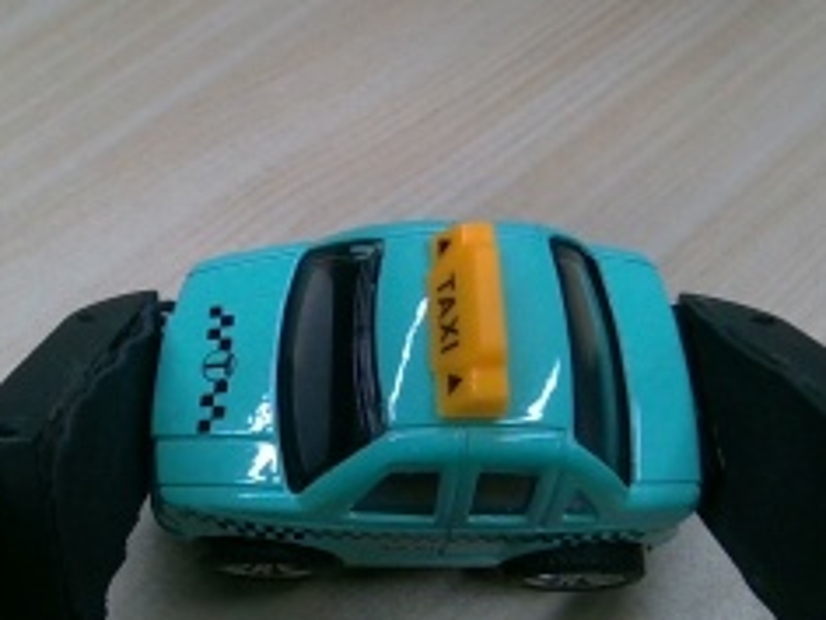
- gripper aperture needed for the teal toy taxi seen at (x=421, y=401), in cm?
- roughly 3.8 centimetres
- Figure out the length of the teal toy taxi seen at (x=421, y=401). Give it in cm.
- roughly 5.7 centimetres
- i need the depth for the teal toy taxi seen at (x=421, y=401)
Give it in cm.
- roughly 7.3 centimetres
